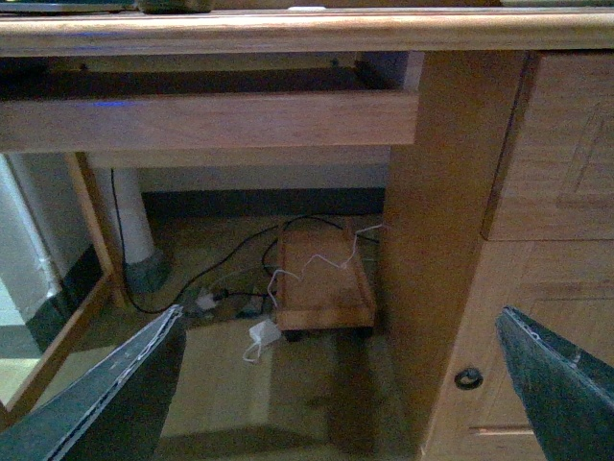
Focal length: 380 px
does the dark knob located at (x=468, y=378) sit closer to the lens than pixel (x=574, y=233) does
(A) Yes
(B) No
B
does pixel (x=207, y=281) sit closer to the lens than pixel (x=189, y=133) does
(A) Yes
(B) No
B
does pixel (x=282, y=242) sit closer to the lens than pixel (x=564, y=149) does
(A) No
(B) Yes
A
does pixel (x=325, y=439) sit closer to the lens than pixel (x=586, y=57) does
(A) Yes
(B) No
B
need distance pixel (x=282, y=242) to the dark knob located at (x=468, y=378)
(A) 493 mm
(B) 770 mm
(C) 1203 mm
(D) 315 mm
B
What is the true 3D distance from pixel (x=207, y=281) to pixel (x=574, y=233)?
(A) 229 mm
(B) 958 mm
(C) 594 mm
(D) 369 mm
B
